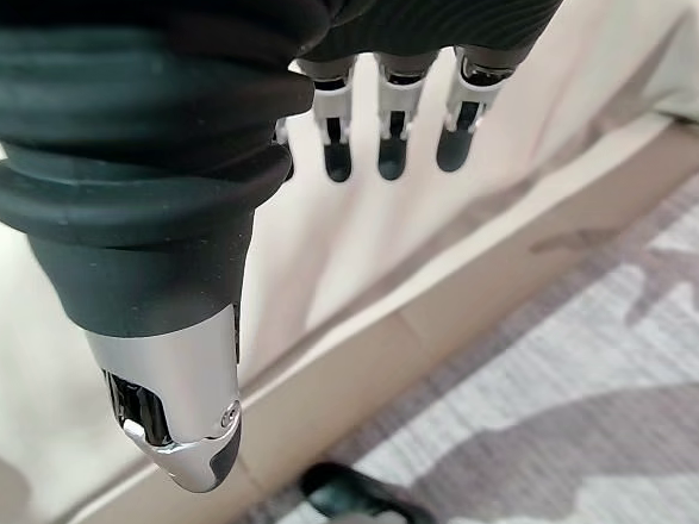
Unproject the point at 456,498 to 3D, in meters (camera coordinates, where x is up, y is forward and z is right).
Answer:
(-0.339, 0.538, 0.153)

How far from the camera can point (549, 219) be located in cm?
44.2

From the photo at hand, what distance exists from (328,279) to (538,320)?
472mm

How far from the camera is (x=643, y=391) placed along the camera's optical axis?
0.59 m

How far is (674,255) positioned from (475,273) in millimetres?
504

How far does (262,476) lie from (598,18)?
517 mm

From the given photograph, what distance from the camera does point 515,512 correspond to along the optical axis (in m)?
0.53

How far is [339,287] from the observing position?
334mm

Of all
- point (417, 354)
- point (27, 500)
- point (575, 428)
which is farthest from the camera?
point (575, 428)

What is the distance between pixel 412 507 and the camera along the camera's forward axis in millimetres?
521

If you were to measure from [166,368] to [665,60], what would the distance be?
52.0 cm

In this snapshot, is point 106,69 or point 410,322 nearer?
point 106,69

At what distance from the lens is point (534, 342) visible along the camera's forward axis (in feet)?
2.06

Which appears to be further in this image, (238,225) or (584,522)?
(584,522)

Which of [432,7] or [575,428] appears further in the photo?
[575,428]

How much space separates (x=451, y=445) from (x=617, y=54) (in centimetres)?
51.9

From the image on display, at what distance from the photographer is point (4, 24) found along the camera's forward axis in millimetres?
38

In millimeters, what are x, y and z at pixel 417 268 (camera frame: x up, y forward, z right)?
(-8, 407, 73)

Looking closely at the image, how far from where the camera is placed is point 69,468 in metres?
0.28

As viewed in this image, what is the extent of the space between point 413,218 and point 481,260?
131 millimetres

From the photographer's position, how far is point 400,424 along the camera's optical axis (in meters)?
0.58

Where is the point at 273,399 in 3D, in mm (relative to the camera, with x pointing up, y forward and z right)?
(-137, 369, -76)

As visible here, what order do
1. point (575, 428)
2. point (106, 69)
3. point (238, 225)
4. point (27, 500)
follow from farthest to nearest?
point (575, 428), point (27, 500), point (238, 225), point (106, 69)
